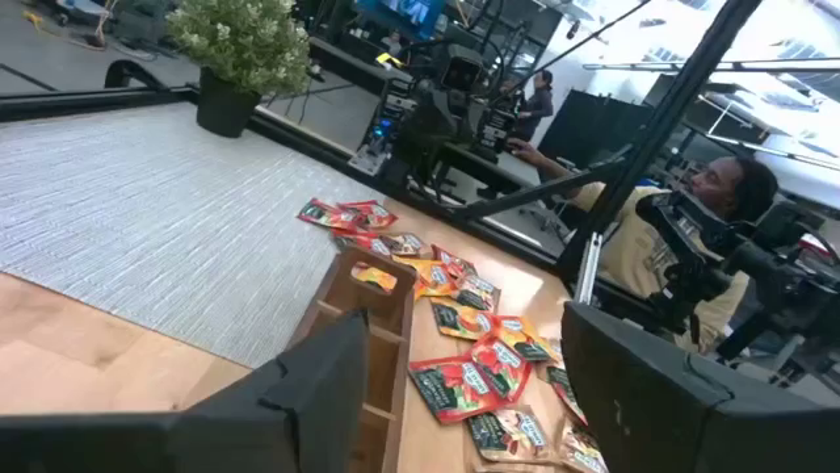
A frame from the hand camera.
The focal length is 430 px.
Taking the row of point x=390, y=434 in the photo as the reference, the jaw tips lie above it.
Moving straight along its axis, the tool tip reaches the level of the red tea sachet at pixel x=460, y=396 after 195 mm.
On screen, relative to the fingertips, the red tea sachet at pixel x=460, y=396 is lower.
